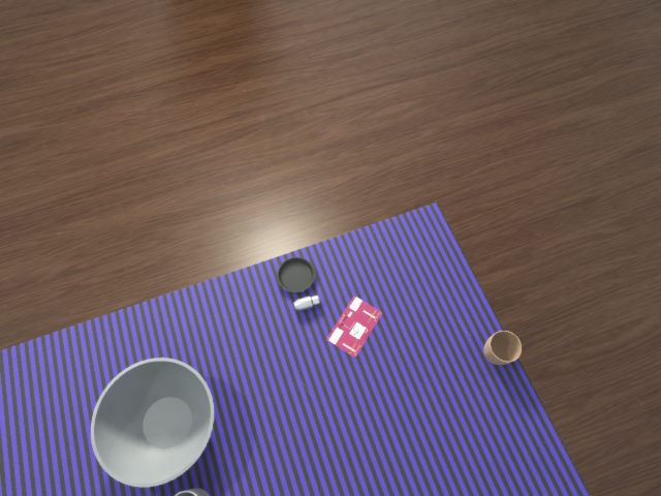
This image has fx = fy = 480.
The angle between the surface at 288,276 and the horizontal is 0 degrees.
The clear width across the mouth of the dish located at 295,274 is 5.9 cm.
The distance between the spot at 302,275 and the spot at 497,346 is 33.2 cm.
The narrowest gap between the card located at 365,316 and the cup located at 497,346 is 16.7 cm.
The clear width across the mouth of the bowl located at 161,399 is 15.7 cm.
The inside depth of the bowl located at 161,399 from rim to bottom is 6.4 cm.
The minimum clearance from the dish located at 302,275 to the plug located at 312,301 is 1.1 cm.
